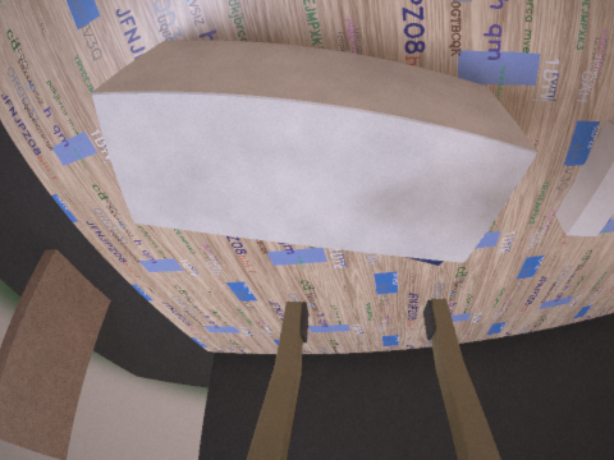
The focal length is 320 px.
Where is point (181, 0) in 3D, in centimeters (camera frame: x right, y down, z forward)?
(-8.6, -14.5, 16.0)

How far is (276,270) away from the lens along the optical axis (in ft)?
1.213

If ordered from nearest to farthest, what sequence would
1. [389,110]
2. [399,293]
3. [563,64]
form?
[389,110] < [563,64] < [399,293]

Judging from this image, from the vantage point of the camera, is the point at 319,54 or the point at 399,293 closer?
the point at 319,54

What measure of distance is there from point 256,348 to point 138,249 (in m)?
0.308

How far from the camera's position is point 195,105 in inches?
5.16

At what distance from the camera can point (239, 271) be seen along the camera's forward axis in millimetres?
379

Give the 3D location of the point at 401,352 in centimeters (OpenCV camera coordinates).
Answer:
(17.9, 24.0, 57.6)

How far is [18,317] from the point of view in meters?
1.592

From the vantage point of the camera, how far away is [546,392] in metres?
0.426

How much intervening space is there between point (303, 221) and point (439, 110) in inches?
3.71

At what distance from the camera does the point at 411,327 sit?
464 mm

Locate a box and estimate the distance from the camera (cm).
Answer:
(310,148), 14.4 cm

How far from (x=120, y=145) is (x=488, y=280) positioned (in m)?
0.401

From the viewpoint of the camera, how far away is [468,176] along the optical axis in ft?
0.476

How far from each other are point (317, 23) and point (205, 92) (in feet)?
0.306

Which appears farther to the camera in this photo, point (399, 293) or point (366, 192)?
point (399, 293)

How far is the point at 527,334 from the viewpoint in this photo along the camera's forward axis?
1.690ft

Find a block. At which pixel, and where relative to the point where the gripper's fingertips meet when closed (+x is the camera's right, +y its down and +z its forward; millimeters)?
(604, 179), offset (223, -77, 54)
